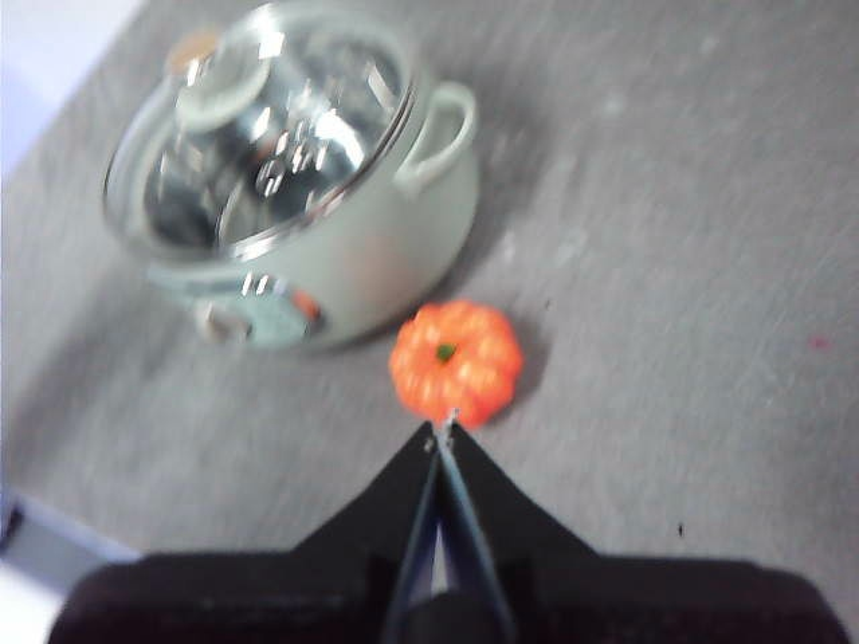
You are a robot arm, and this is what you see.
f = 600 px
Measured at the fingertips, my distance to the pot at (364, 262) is 0.25 m.
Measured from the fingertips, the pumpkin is 0.23 m away.
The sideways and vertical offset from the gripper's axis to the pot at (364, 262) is 0.05 m to the left and 0.03 m down.
